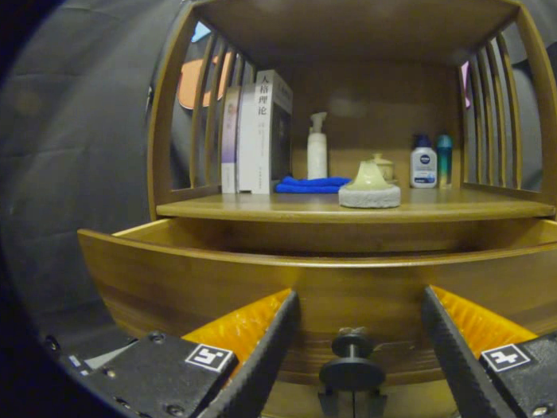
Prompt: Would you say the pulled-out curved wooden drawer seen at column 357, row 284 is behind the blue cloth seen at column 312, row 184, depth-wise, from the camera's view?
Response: No.

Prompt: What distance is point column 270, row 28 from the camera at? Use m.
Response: It's about 0.391 m away.

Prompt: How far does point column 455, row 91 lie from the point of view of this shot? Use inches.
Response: Around 17.7 in.

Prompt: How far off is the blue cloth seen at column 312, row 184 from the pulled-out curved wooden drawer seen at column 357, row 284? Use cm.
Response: Best guess: 33.8 cm.

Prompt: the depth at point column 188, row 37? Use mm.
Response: About 309 mm.

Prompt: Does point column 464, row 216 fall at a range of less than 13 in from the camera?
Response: Yes.

